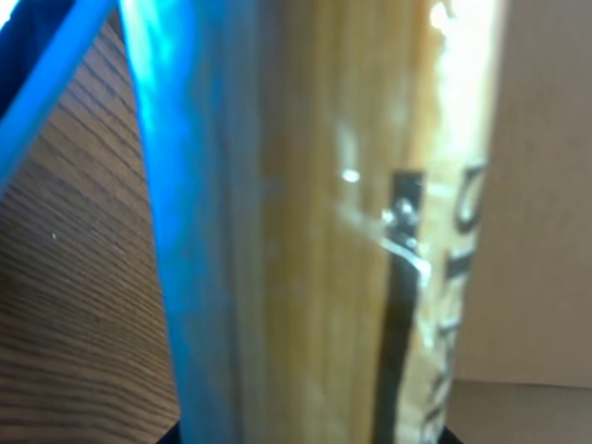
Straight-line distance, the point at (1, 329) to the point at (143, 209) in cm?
7.4 cm.
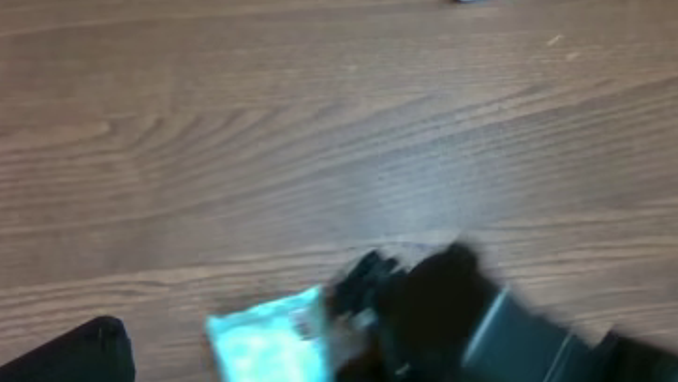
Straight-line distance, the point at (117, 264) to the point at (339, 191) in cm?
17.6 cm.
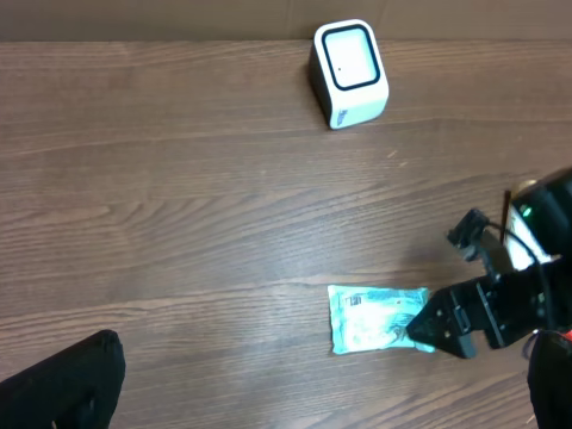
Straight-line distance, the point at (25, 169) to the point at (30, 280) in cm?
14.3 cm.
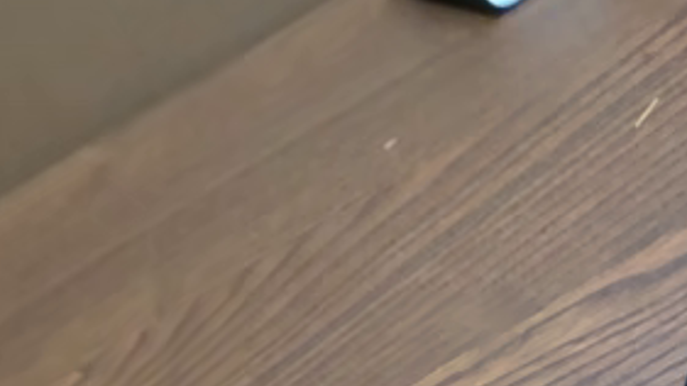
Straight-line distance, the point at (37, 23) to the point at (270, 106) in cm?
20.1 cm.
